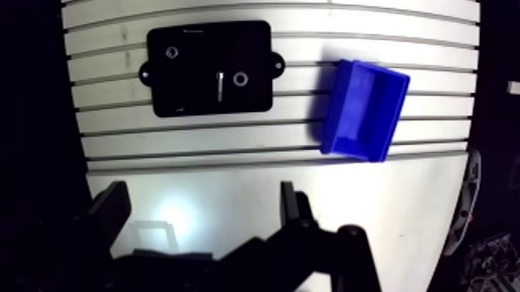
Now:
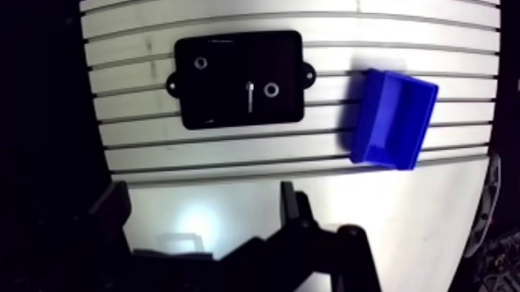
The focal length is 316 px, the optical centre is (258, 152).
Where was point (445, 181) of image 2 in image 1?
[421, 176]
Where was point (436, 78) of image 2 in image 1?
[411, 70]
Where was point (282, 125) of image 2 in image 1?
[252, 114]
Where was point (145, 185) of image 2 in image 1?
[119, 172]
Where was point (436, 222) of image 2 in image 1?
[413, 218]
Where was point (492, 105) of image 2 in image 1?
[471, 100]
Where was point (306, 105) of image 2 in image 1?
[275, 94]
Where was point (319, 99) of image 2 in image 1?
[289, 89]
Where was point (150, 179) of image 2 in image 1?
[123, 166]
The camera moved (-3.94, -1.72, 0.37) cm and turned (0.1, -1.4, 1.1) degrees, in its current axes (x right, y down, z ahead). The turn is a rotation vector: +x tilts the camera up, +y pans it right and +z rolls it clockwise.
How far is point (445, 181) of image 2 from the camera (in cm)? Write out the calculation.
In image 1: (421, 176)
Lens distortion: too large to triangulate
Estimated depth ≈ 57.2 cm
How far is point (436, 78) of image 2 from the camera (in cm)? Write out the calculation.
In image 1: (411, 70)
Lens distortion: too large to triangulate
Estimated depth ≈ 50.2 cm
